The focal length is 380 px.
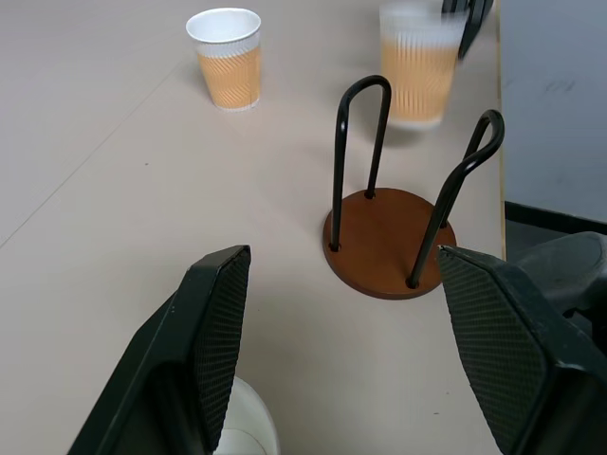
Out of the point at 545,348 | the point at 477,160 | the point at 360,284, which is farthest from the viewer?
the point at 360,284

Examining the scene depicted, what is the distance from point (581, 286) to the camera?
0.421 m

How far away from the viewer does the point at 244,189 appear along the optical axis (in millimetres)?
344

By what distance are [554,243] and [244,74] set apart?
42.5cm

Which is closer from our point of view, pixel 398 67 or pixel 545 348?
pixel 545 348

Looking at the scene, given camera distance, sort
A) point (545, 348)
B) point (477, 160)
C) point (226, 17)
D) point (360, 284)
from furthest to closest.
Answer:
point (226, 17)
point (360, 284)
point (477, 160)
point (545, 348)

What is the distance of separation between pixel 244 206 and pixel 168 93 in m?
0.206

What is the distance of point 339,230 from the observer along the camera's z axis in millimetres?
270

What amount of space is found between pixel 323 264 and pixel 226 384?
0.220m

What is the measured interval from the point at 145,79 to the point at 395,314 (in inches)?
15.96

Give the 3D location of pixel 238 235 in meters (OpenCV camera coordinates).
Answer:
(-0.054, 0.005, 0.313)

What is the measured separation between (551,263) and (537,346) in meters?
0.487

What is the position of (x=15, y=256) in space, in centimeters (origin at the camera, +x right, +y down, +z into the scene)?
(-24.3, 2.3, 31.1)

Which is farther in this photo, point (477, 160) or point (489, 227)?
point (489, 227)

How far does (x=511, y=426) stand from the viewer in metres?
0.068

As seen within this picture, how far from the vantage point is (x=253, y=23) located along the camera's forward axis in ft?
1.213

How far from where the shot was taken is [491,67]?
0.430 m

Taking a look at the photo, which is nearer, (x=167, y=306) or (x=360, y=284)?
(x=167, y=306)

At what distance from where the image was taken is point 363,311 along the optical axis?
0.272 m

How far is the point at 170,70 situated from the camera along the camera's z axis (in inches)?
18.33

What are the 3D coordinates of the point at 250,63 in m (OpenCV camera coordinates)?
(-0.053, -0.167, 0.375)

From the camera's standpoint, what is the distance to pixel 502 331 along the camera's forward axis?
70 millimetres

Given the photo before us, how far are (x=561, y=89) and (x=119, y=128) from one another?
92.7 centimetres
